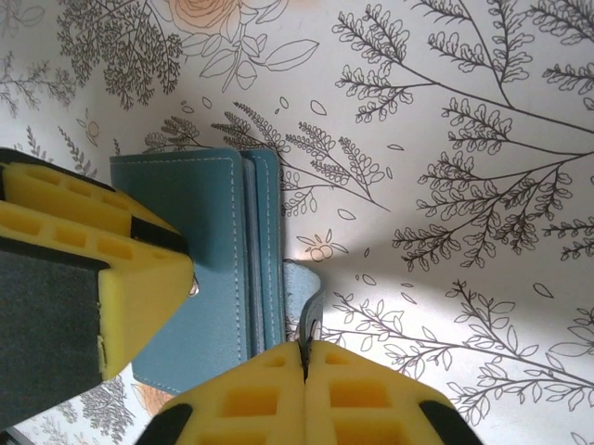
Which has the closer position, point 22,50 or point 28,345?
point 28,345

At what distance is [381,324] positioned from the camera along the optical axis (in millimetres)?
125

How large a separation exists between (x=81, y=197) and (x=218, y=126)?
0.055 metres

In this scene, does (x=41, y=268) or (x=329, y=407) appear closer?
(x=329, y=407)

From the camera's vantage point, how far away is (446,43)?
10.1cm

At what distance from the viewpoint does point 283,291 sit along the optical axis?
0.451ft

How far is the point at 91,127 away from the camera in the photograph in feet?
0.575

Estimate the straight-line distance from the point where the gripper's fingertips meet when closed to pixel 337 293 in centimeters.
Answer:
4.0

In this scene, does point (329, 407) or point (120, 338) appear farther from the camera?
point (120, 338)

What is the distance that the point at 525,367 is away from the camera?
4.18 inches

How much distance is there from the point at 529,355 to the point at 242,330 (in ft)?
0.306

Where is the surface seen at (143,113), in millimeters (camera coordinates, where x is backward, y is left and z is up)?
(-158, 68, 48)

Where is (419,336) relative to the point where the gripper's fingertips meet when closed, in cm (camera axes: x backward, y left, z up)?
(-2.6, -3.9, -0.2)

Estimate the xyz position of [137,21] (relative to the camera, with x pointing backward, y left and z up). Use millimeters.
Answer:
(-150, 68, 84)

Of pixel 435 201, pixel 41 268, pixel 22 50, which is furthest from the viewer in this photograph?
pixel 22 50

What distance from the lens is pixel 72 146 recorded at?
18.4 centimetres

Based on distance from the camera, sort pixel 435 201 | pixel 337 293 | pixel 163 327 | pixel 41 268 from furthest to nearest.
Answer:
pixel 163 327, pixel 337 293, pixel 435 201, pixel 41 268

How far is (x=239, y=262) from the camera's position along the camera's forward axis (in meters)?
0.130

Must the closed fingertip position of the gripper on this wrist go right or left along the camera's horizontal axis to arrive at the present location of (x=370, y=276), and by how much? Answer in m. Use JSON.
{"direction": "right", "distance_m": 0.023}

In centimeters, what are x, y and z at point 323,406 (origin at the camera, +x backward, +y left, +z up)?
(-6.1, -0.4, -3.1)

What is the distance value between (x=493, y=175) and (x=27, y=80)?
0.229 meters

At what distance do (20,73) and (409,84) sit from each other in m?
0.206

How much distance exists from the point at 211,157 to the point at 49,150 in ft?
0.404

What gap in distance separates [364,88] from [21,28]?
0.619 ft

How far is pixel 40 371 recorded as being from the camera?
9.1 centimetres

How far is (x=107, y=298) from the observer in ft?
0.302

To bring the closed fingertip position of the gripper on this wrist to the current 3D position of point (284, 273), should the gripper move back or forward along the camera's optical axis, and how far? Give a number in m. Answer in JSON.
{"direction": "forward", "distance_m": 0.044}
